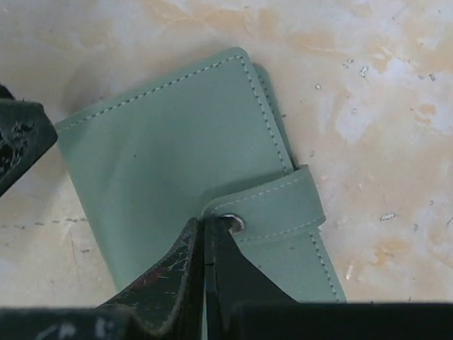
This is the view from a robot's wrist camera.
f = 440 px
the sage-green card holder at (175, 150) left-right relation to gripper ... Left.
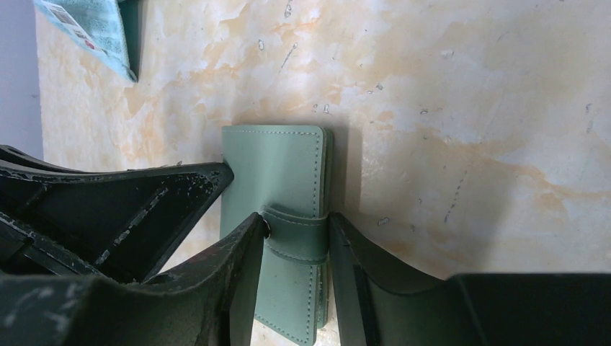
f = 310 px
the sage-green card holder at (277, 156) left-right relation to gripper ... Left.
